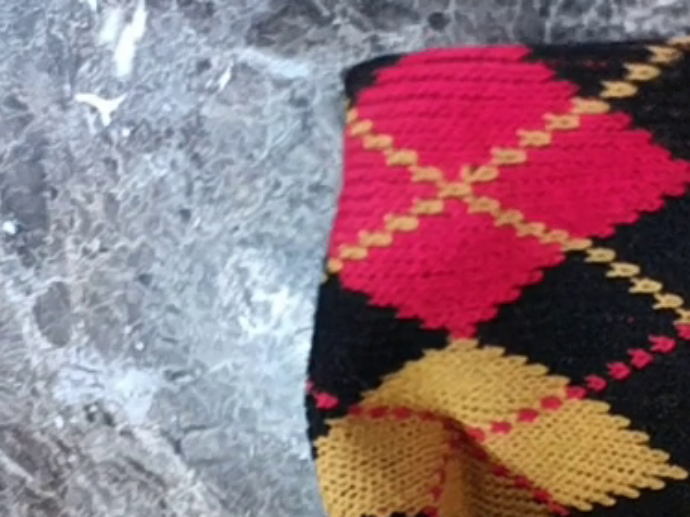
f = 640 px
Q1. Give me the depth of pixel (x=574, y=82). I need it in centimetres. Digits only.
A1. 6.4

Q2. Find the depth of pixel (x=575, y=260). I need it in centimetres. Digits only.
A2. 7.2

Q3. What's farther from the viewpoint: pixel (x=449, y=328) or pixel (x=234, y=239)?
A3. pixel (x=234, y=239)

